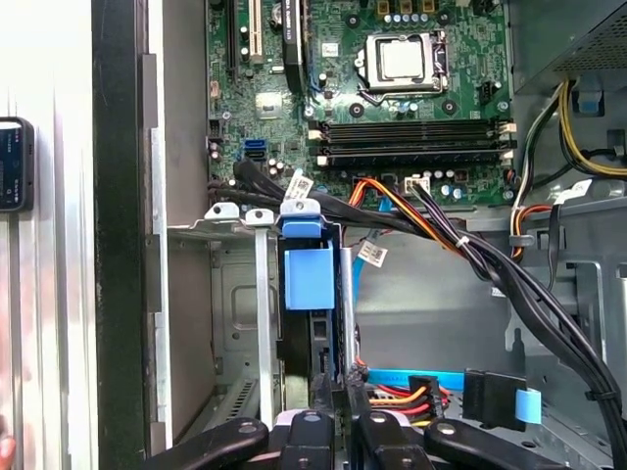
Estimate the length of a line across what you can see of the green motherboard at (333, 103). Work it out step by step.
True span ≈ 24.6 cm
Edge pixels: (209, 103), (509, 103)
Span in pixels = 509 − 209 = 300 px
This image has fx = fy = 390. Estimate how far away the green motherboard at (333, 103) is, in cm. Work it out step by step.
Depth = focal length × true span ÷ span in pixels = 390 × 24.6 ÷ 300 = 32.0 cm
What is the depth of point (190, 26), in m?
0.280
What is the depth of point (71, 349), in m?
0.328
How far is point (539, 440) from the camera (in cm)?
22.9
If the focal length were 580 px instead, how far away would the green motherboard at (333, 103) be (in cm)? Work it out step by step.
Depth = focal length × true span ÷ span in pixels = 580 × 24.6 ÷ 300 = 47.6 cm
